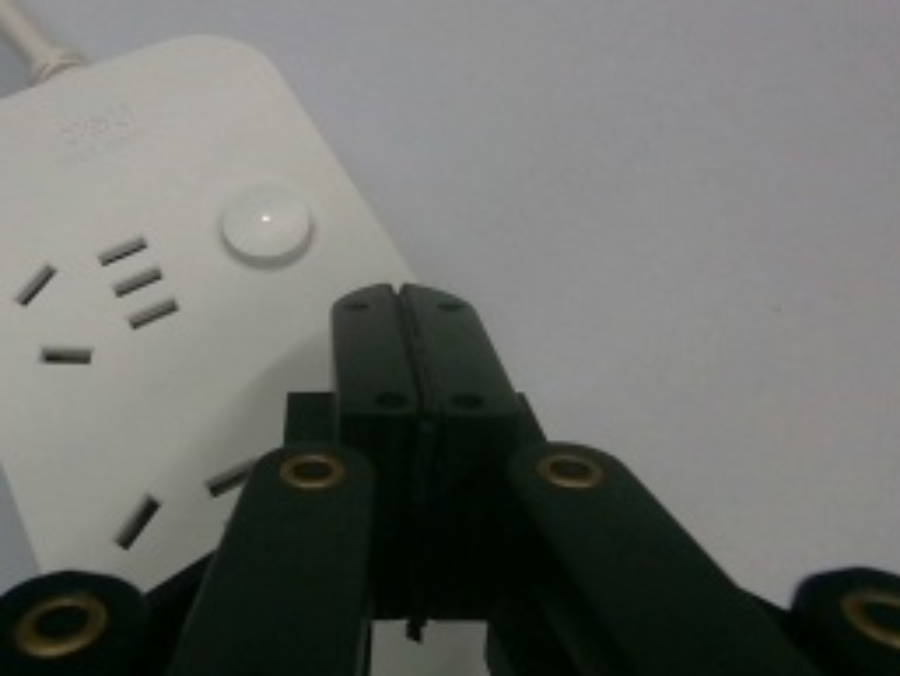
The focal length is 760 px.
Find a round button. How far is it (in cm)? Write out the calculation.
Position in the image: (267, 215)
Opposite edges: (222, 225), (309, 225)
Span in the image = 309 − 222 = 87 px
Actual span ≈ 1.4 cm
Depth = focal length × actual span / span in the image = 760 × 1.4 / 87 = 12.2 cm
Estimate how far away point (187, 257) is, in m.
0.12
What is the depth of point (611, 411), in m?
0.15
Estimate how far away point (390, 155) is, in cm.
17.2
